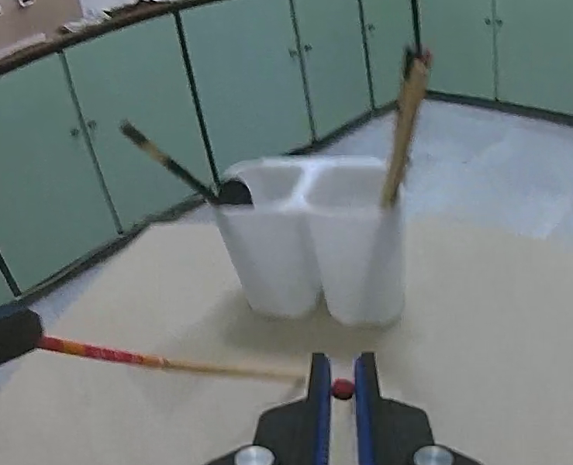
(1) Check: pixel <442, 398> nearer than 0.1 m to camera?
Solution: Nope.
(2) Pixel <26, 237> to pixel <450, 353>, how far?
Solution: 1.46 m.
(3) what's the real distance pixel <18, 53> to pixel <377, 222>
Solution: 1.48 m.
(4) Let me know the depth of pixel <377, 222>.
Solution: 0.33 m.
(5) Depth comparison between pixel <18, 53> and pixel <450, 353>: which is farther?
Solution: Pixel <18, 53>.
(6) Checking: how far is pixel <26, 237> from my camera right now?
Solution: 1.42 m.
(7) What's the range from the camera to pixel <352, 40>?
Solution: 2.06 m.
